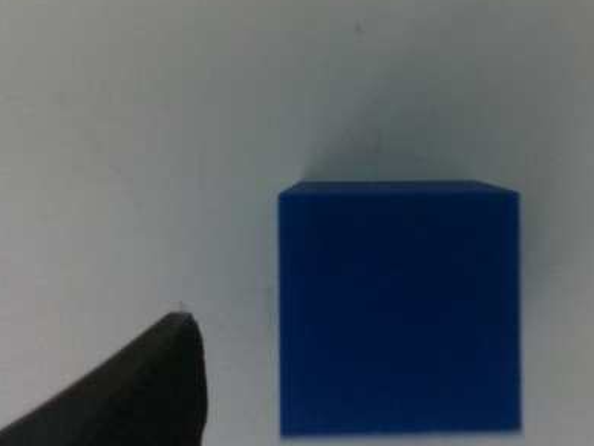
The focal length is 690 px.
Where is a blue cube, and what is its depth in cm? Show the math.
Location: (400, 313)
Opposite edges: (281, 309), (518, 307)
Apparent size = √((518 − 281)² + (309 − 307)²) = 237 px
Physical size ≈ 4.6 cm
Depth = focal length × physical size ÷ apparent size = 690 × 4.6 ÷ 237 = 13.4 cm
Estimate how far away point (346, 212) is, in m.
0.135
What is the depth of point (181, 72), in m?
0.189
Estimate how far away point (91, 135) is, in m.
0.188
